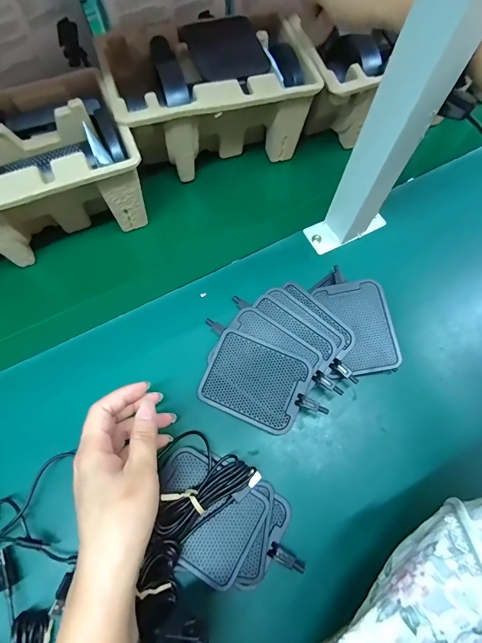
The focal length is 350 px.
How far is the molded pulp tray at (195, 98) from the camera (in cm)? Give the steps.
Endpoints: (103, 87), (323, 87)
Real size ~ 26.9 cm
Apparent size = 323 - 103 = 220 px
Depth = focal length * real size / apparent size = 350 * 26.9 / 220 = 42.8 cm
